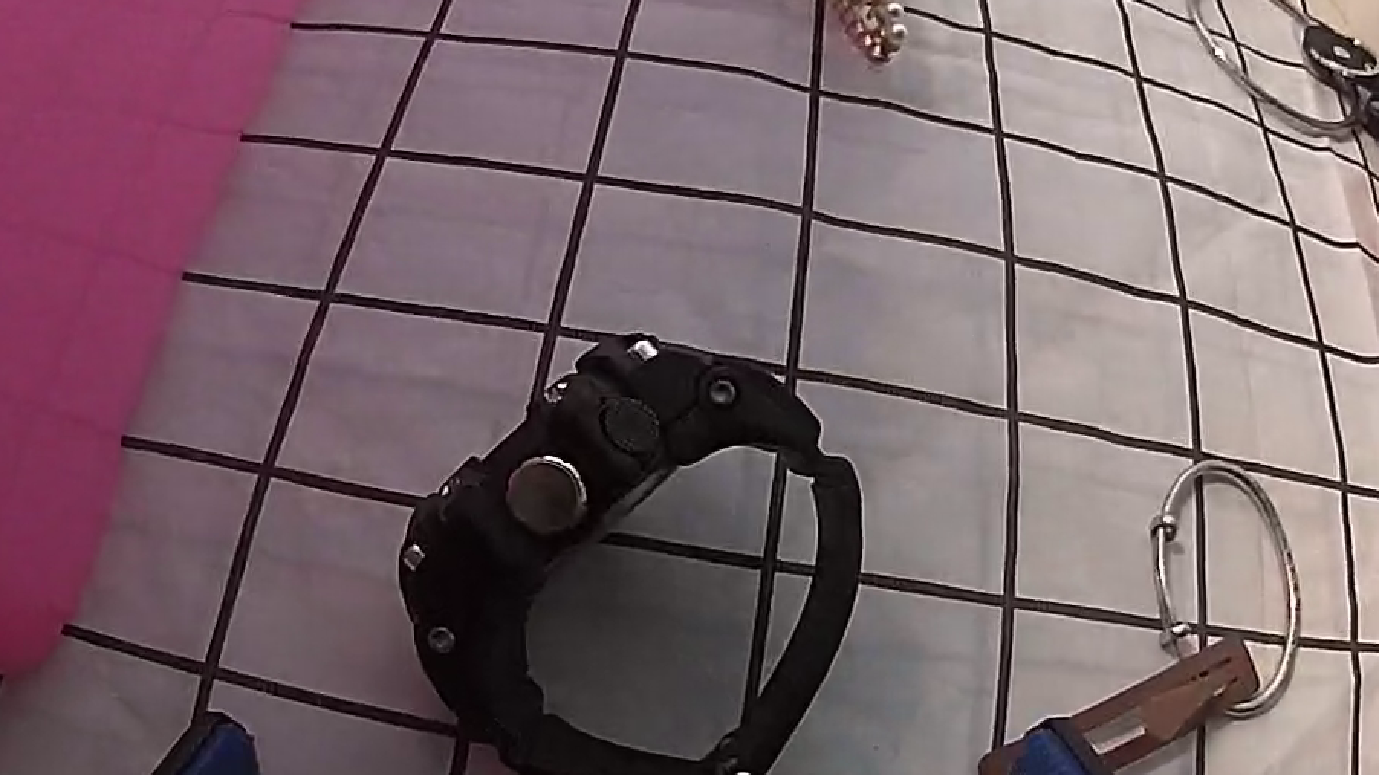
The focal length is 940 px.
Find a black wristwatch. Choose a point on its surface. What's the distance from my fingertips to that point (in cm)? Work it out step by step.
Where the fingertips would meet: pixel (635, 702), depth ≈ 13.1 cm
Black wristwatch: pixel (638, 411), depth ≈ 11.8 cm
Forward = object depth - fingertip depth = 11.8 - 13.1 = -1.3 cm
Right of the fingertips ≈ 0.0 cm
Down from the fingertips ≈ -4.1 cm
Distance = √(forward² + right² + down²) = √((-1.3)² + 0.0² + (-4.1)²) = 4.3 cm
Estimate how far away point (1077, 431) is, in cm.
17.8
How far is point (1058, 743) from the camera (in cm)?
9.8
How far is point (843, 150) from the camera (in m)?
0.201
